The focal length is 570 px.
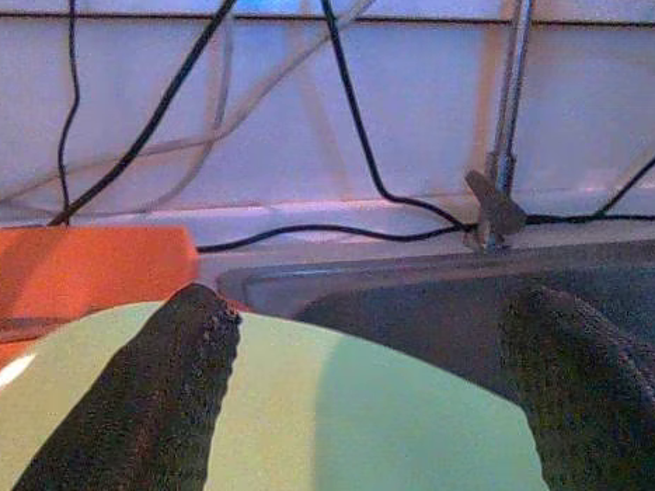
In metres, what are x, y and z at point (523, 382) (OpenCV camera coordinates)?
(0.033, 0.023, 0.093)

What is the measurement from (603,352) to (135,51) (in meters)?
0.46

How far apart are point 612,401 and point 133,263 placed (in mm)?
359

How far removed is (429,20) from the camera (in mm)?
507

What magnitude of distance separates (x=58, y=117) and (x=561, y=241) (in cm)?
47.6

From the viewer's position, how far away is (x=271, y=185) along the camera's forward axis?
1.747ft

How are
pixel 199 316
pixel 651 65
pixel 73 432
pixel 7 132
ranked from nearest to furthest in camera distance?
pixel 73 432 → pixel 199 316 → pixel 7 132 → pixel 651 65

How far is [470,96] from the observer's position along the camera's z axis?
540 millimetres

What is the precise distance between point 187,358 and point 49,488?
0.02 metres

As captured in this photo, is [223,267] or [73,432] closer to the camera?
[73,432]

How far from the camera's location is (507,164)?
0.52 metres

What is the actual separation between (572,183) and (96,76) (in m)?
0.48

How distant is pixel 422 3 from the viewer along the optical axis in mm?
490

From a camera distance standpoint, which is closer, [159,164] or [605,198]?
[159,164]

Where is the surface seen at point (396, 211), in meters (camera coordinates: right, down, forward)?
(0.066, -0.032, 0.553)

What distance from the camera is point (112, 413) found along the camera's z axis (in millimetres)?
66

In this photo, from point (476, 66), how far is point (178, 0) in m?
0.27

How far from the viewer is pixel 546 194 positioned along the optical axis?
60.5 cm

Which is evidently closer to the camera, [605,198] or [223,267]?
[223,267]

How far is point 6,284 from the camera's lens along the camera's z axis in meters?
0.38

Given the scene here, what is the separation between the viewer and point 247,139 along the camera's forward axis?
50.7 cm

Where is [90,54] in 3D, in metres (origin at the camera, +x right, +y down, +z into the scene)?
(-0.187, -0.150, 0.451)

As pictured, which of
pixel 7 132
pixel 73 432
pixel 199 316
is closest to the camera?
pixel 73 432
